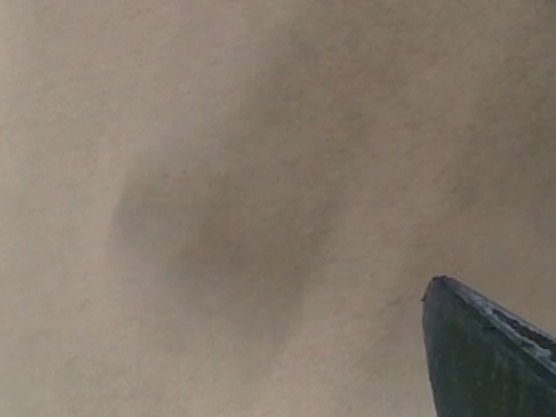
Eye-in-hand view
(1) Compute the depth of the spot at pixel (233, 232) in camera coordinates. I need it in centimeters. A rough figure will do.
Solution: 18 cm.
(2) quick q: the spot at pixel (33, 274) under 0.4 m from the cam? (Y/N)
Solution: Y.
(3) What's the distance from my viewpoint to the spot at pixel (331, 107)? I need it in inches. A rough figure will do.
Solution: 7 in.
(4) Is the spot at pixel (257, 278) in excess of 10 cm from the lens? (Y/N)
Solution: Y.
